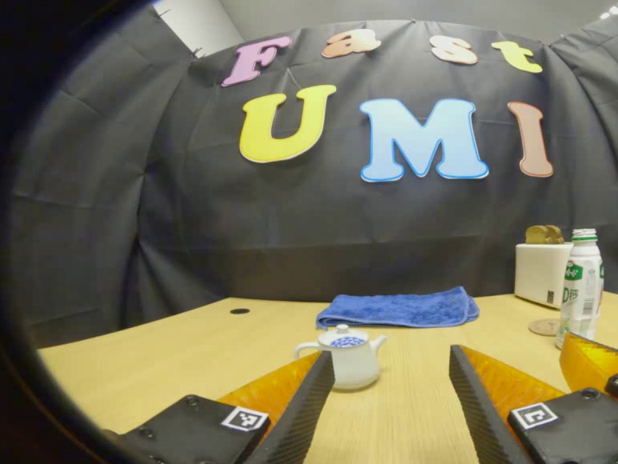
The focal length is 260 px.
Input: Depth order question: does pixel (360,321) come after the teapot lid located at (343,338) going away from the camera?
A: No
B: Yes
Output: B
Input: Figure out the depth difference between pixel (295,81) and the closer pixel (324,317)
A: 312 mm
B: 68 mm
C: 146 mm
Output: A
Input: What's the depth of pixel (514,100) in this frame?
A: 411 mm
B: 597 mm
Output: B
